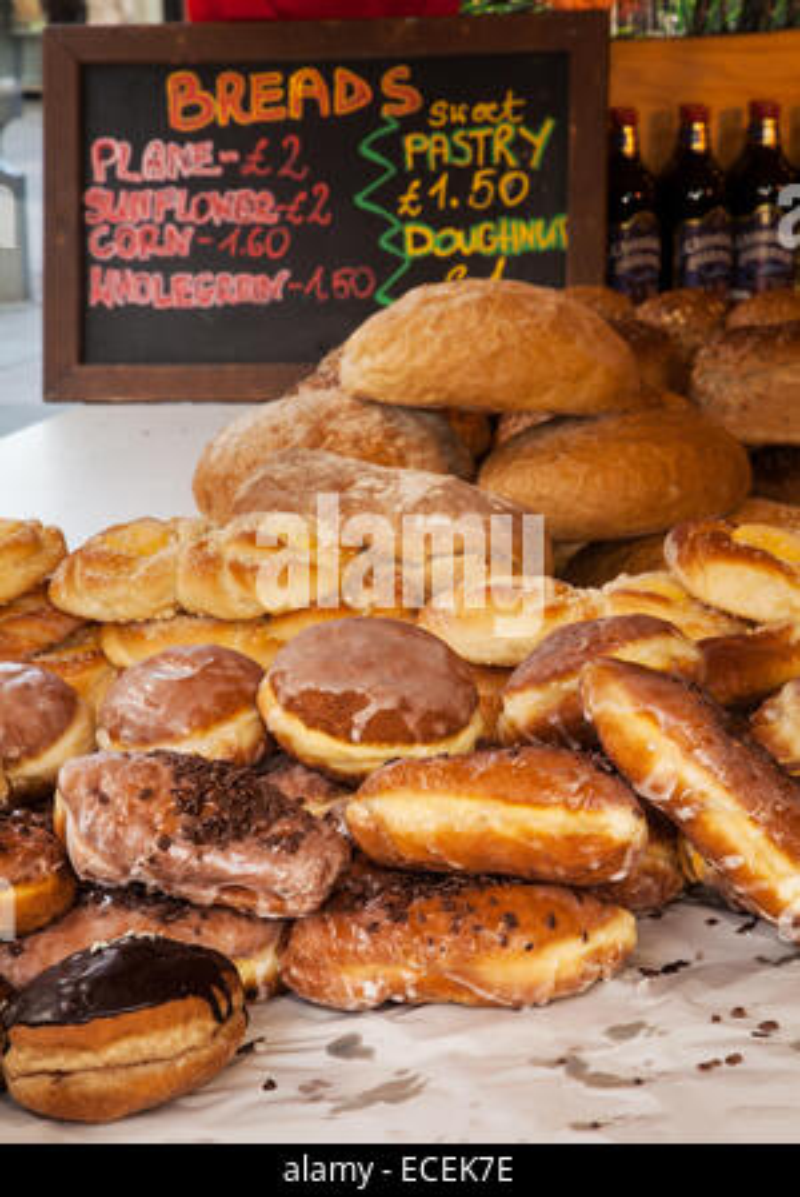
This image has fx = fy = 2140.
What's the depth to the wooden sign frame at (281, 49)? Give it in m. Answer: 1.681 m
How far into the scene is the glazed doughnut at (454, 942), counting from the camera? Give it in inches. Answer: 38.3 in
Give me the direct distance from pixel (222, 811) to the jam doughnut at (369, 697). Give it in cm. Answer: 9.4 cm
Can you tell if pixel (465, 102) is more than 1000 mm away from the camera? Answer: yes
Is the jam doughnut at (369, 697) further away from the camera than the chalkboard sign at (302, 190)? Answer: no
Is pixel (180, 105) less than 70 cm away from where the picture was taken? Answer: no
